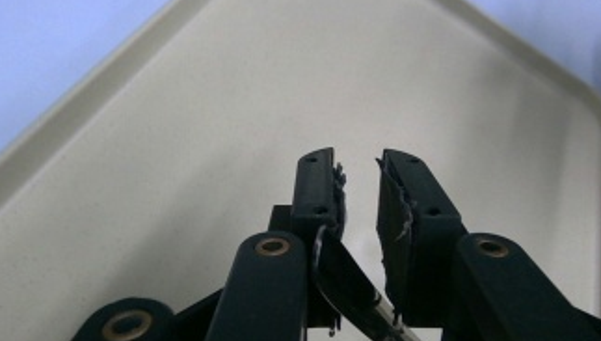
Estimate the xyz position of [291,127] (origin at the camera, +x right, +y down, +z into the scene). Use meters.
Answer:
(-0.004, -0.020, 0.191)

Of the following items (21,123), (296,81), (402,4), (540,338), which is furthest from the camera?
(402,4)

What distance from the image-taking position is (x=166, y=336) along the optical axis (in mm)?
57

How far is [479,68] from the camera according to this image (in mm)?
259

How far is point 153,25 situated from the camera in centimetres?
17.9

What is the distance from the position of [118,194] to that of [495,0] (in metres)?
0.300

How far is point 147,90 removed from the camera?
0.573ft

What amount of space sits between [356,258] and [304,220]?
9.9 centimetres

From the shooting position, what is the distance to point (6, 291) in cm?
12.9

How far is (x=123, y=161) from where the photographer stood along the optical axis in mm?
159

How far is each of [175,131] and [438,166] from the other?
0.132 metres

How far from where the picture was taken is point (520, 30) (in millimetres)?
297

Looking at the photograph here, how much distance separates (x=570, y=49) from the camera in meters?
0.311

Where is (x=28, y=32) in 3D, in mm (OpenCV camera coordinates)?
(-112, -57, 171)

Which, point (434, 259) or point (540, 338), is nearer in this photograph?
point (540, 338)

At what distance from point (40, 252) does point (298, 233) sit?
0.103 metres

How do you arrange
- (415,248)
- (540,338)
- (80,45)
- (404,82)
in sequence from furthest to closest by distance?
(404,82)
(80,45)
(415,248)
(540,338)

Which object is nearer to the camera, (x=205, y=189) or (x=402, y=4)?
(x=205, y=189)

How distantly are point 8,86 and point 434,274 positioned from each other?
16.8 centimetres

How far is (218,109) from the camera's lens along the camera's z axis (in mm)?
182

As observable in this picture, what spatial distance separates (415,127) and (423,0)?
106mm

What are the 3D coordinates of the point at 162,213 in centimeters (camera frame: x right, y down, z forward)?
(-5.2, 1.6, 15.5)

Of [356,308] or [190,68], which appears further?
[190,68]
